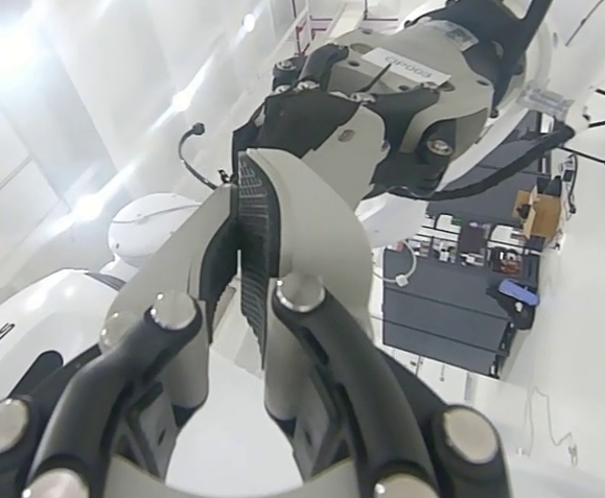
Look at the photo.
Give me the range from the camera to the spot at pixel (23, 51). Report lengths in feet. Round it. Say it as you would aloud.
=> Thirteen feet.
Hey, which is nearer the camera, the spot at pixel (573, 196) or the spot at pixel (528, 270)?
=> The spot at pixel (573, 196).
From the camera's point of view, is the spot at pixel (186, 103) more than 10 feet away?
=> Yep.
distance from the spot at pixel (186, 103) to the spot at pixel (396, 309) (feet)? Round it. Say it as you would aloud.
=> Thirteen feet.
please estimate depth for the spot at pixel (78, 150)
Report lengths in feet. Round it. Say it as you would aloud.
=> Sixteen feet.
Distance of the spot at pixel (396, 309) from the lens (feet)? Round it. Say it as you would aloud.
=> Twenty feet.
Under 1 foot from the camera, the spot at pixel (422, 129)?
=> Yep.
